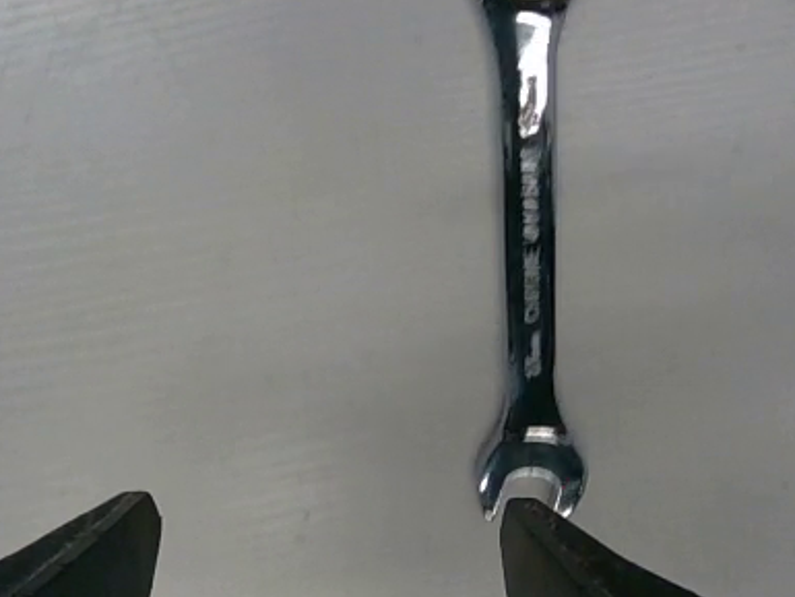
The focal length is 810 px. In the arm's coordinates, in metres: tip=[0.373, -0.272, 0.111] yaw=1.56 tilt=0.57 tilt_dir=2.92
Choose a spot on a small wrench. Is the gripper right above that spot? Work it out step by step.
Small wrench: at (529, 220)
Going straight down, the gripper lands at: (301, 380)
Error right in the picture ~ 0.063 m
Error up in the picture ~ 0.045 m
Picture right, in the arm's axes = (cos(yaw), sin(yaw)) = (cos(1.56), sin(1.56)) = (0.011, 1.000)
Picture up, in the arm's axes = (-sin(yaw), cos(yaw)) = (-1.000, 0.011)
Move = error right * picture right + error up * picture up = 0.063 * (0.011, 1.000) + 0.045 * (-1.000, 0.011) = (-0.044, 0.063) m
Goal = tip + move = (0.373, -0.272) + (-0.044, 0.063) = (0.329, -0.209) m
Distance to move = sqrt((-0.044)**2 + 0.063**2) = 0.077 m
Lined up (within 0.02 m)? 0.077 >= 0.02, so no
